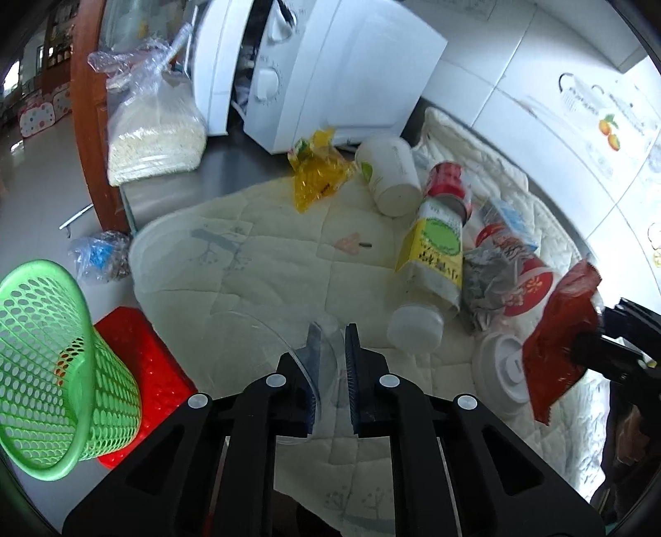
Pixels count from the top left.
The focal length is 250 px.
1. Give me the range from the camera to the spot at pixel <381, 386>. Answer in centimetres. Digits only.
7.5
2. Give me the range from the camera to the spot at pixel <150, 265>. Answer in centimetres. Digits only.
15.7
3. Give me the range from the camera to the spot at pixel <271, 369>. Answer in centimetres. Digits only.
14.3
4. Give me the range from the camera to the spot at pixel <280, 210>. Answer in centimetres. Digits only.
22.9
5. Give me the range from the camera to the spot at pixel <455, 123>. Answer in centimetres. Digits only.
34.9
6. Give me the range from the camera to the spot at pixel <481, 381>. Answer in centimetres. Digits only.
17.7
